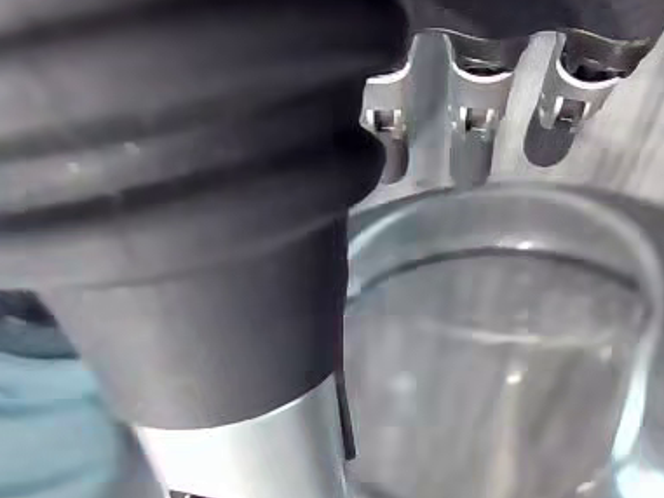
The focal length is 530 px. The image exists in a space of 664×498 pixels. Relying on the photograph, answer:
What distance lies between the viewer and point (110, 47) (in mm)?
38

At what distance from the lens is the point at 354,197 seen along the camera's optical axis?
5.0 centimetres

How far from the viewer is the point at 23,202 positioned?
1.77 inches

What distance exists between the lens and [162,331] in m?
0.048

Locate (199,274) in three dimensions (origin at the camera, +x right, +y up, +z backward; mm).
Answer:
(-11, -2, -46)

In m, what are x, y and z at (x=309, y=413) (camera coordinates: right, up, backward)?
(-0.002, -0.017, -0.055)

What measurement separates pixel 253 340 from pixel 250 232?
0.011 metres

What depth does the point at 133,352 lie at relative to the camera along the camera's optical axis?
0.164 feet

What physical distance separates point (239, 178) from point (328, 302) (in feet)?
0.052

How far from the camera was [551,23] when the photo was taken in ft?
0.210

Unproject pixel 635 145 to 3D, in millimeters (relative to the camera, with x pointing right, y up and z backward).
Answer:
(354, 123, -592)

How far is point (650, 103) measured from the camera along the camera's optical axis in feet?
1.829

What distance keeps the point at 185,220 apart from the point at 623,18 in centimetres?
5.8

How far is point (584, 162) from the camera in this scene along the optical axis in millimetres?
638

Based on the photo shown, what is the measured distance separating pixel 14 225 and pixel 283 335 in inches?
0.90

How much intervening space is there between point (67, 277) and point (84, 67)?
0.67 inches

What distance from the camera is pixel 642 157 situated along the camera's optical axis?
1.954 ft

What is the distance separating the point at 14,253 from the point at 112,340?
1.0 cm
